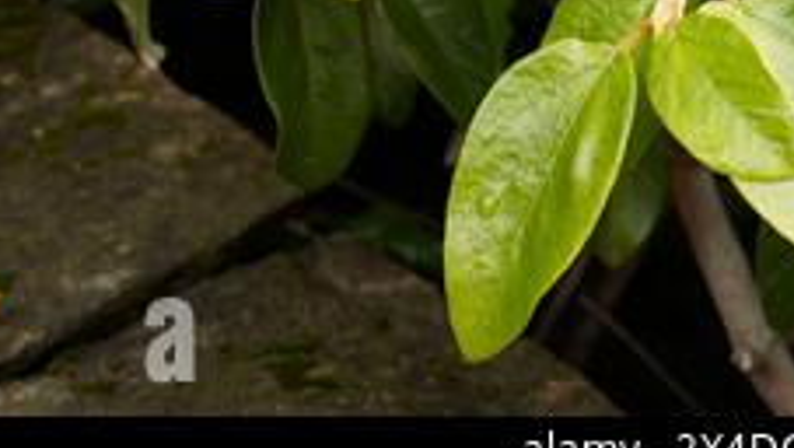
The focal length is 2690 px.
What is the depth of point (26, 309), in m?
0.736
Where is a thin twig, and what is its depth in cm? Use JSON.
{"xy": [739, 295], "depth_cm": 78.2}
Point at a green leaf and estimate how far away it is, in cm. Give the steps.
Pixel: (533, 187)
Endpoints: (463, 351), (592, 43)
Size in the image = sqrt((592 - 463)^2 + (351 - 43)^2) = 334 px
Physical size ≈ 6.8 cm
Depth = focal length * physical size / size in the image = 2690 * 6.8 / 334 = 54.8 cm
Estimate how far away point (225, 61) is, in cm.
99.4
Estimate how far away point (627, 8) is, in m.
0.574
